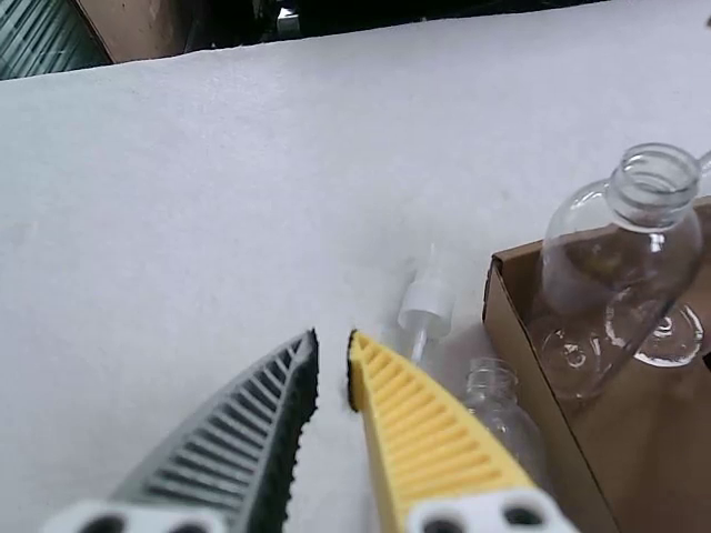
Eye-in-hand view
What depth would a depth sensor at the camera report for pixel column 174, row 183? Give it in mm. The depth of pixel column 174, row 183 is 318mm.
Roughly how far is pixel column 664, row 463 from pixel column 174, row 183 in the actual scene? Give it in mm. The actual distance between pixel column 664, row 463 and pixel column 174, row 183 is close to 293mm.
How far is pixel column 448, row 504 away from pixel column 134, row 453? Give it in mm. Measured in 3D, the distance from pixel column 448, row 504 to pixel column 134, row 453 is 182mm.
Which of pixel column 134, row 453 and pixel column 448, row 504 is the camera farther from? When pixel column 134, row 453 and pixel column 448, row 504 are compared by camera distance, the farther is pixel column 134, row 453.
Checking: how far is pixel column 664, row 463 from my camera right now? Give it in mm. The photo places pixel column 664, row 463 at a depth of 185mm.
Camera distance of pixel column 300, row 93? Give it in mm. The photo places pixel column 300, row 93 at a depth of 353mm.
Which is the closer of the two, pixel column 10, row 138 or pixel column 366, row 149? Of pixel column 366, row 149 and pixel column 10, row 138, the one nearer the lens is pixel column 366, row 149.
